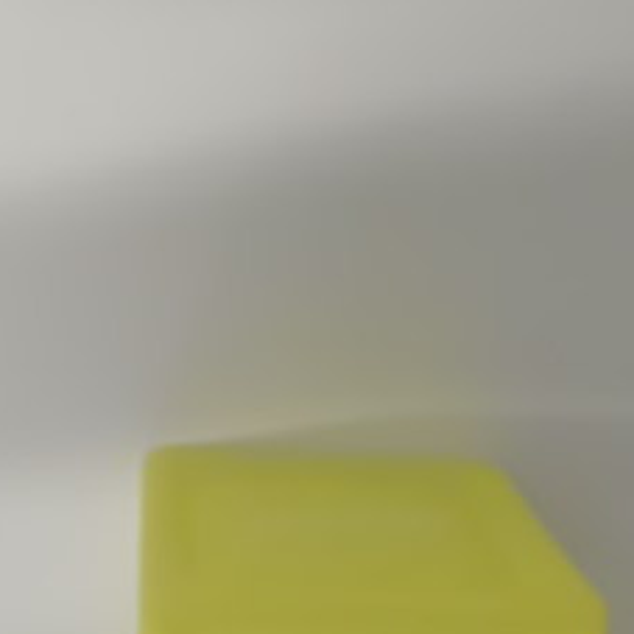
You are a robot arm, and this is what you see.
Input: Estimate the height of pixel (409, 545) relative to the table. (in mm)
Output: 33
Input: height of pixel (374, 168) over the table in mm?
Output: 0
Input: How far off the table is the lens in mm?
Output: 200
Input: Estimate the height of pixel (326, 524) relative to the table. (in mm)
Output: 26
